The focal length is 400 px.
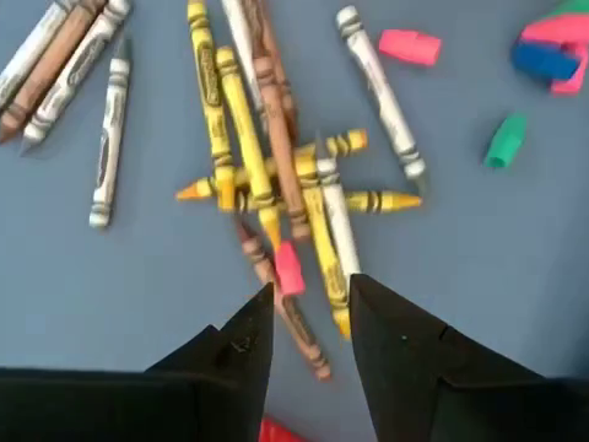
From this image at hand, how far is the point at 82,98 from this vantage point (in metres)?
0.182

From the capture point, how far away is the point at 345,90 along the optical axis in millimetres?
180

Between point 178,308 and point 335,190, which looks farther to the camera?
point 178,308

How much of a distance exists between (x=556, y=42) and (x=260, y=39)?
12.0cm

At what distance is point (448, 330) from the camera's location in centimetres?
7.4

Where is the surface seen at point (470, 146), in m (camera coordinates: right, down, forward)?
(0.078, -0.033, 0.183)

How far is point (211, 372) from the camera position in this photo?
0.057m

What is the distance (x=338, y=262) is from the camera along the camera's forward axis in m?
0.183

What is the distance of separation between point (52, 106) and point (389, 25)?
0.157 metres

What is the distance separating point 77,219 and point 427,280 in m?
0.173

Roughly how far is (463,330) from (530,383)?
0.169 meters

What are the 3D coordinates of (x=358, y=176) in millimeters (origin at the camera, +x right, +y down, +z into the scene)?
(29, -21, 186)

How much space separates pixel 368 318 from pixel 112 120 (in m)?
0.151

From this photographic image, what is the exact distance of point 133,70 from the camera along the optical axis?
0.590ft

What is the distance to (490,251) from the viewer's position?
19.0 centimetres

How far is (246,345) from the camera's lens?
0.215ft

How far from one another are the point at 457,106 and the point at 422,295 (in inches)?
3.45

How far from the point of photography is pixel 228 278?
0.634ft

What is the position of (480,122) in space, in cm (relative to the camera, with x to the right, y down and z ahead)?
(8.2, -4.4, 18.2)
